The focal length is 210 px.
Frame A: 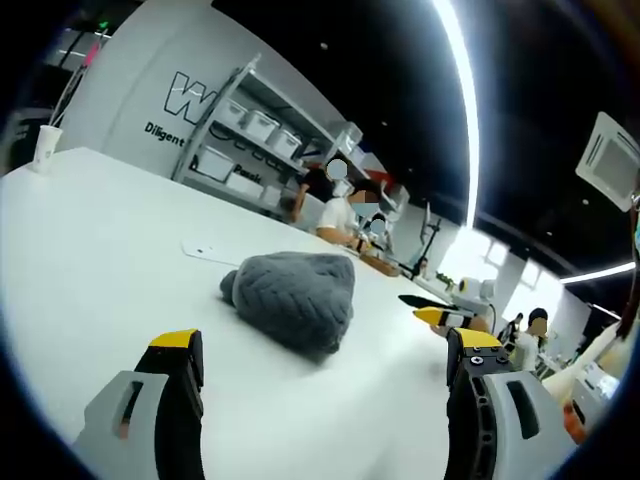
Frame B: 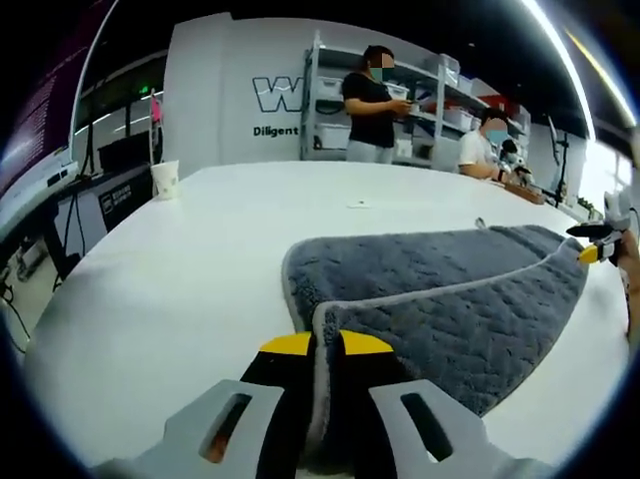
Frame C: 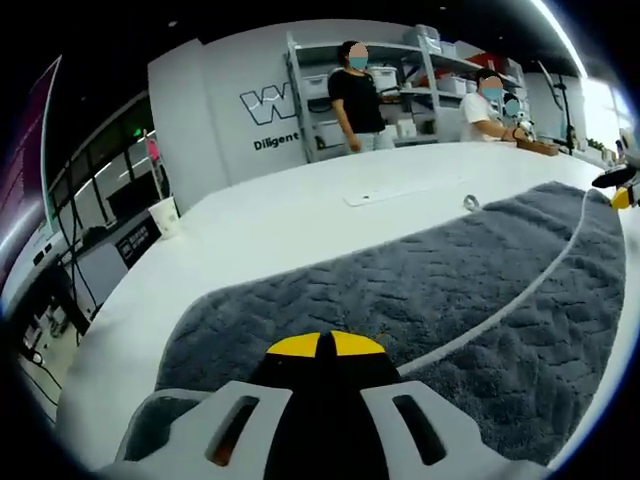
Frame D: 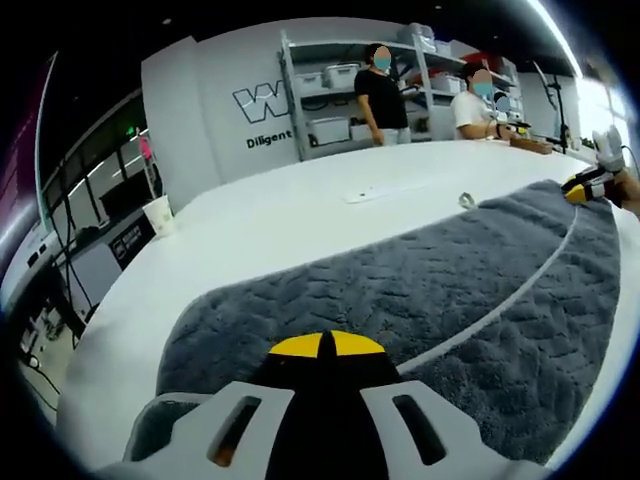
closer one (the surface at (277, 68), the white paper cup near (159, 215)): The white paper cup near (159, 215)
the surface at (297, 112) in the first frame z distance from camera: 6.8 feet
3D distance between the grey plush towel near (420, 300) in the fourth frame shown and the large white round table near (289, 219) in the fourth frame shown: 0.7 feet
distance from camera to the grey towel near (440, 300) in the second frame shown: 0.5 feet
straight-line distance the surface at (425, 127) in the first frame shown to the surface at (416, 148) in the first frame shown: 2.3 feet
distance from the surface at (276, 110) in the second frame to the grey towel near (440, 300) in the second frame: 8.5 feet
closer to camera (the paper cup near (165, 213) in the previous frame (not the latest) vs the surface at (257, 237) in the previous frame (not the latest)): The surface at (257, 237) in the previous frame (not the latest)
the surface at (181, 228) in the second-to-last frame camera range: 1.4 feet
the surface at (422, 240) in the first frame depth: 6.5 feet
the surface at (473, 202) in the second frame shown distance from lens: 1.6 feet
